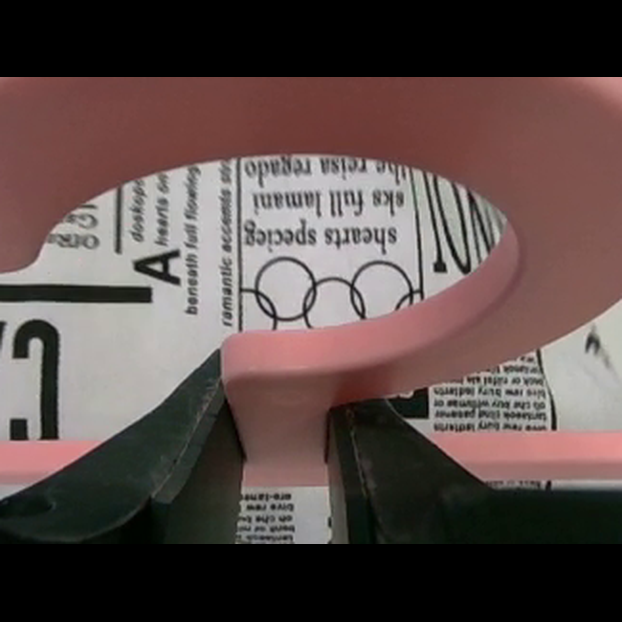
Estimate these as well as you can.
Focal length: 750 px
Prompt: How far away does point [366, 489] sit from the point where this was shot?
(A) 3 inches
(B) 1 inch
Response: A

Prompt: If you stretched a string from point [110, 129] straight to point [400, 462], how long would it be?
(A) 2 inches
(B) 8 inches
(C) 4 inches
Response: A

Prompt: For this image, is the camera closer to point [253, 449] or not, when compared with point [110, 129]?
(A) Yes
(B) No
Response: B

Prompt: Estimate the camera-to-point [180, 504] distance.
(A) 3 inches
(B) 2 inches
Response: A

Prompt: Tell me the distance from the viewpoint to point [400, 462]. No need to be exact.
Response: 4 inches

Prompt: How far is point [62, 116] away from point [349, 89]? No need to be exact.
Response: 1 inch

